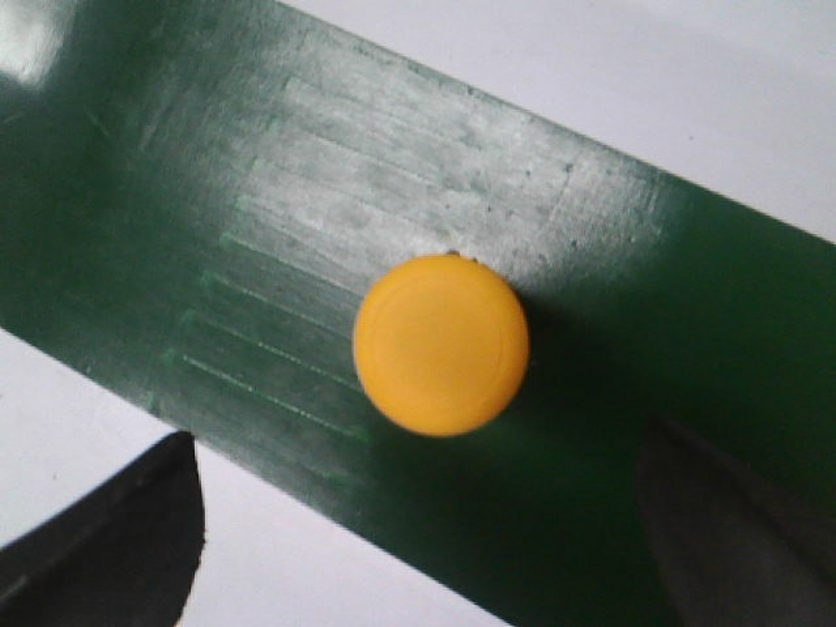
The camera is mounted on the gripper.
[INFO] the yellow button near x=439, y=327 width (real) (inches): 1.6
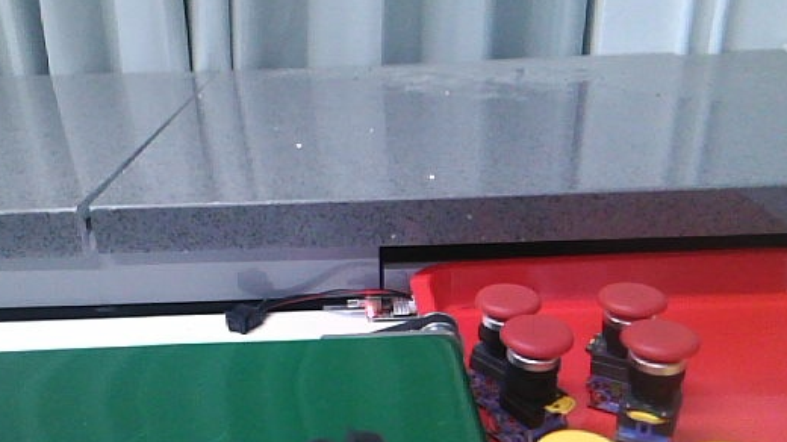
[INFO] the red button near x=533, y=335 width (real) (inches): 1.5
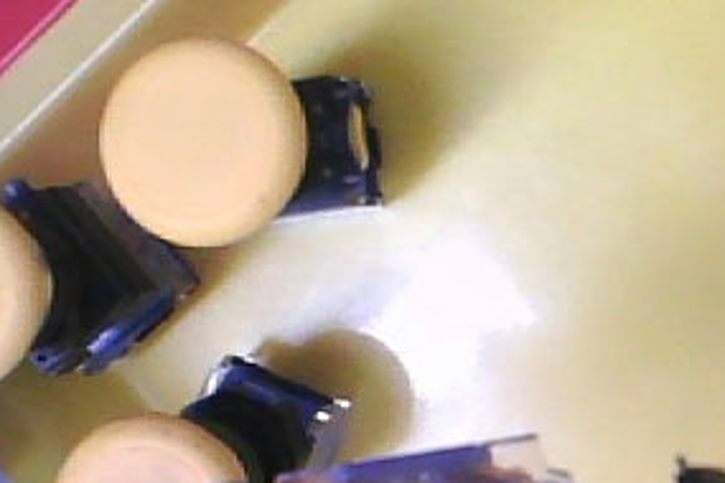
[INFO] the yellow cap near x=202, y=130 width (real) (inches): 1.5
